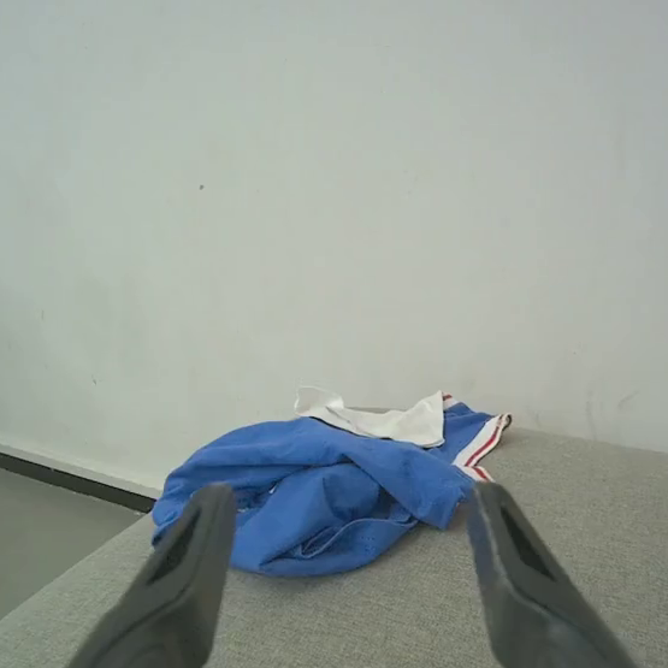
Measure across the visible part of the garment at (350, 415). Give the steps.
Physical size ≈ 12.8 cm
Edge pixels: (296, 414), (441, 419)
Apparent size = √((441 - 296)² + (419 - 414)²) = 145 px
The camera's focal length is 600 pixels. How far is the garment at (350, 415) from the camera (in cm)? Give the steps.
Depth = focal length × physical size / apparent size = 600 × 12.8 / 145 = 53.0 cm
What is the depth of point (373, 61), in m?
0.64
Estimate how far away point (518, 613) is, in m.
0.08
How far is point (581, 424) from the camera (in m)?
0.68
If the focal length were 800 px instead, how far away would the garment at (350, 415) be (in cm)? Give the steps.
Depth = focal length × physical size / apparent size = 800 × 12.8 / 145 = 70.6 cm
